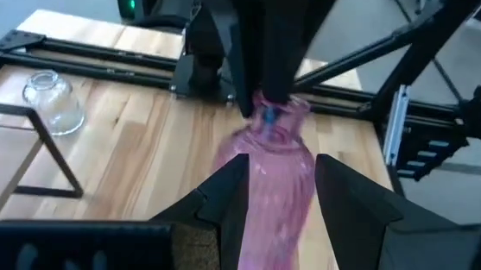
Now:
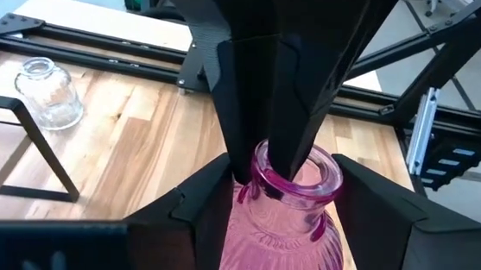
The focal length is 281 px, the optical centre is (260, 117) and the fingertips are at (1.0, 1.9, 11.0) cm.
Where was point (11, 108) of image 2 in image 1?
[27, 114]
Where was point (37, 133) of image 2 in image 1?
[48, 136]
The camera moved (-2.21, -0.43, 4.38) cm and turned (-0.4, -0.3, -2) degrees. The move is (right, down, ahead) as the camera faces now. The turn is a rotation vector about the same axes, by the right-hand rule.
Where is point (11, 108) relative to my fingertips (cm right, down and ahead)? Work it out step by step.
Same point in image 1: (27, 114)
Lens distortion: small
Without the rotation = (27, 114) rotated by (0.4, 0.3, 2) degrees = (30, 104)
Disparity in x = 30 - 11 = 19 px
Pixels from centre = 30 - 260 = -230 px
Depth = (focal length * move right - pixels from centre * move ahead) / disparity = (281 * (-2.21) - (-230) * 4.38) / 19 = (-621.01 - (-1007.4)) / 19 = 386.39 / 19 = 20.3 cm
Right of the camera ~ -18.3 cm
Down from the camera ~ -0.7 cm
Offset = (right, down, depth) - fingertips = (-18.3, -0.7, 20.3) - (1.0, 1.9, 11.0) = (-19.3, -2.6, 9.3) cm
Is that point where the fingertips would close? no
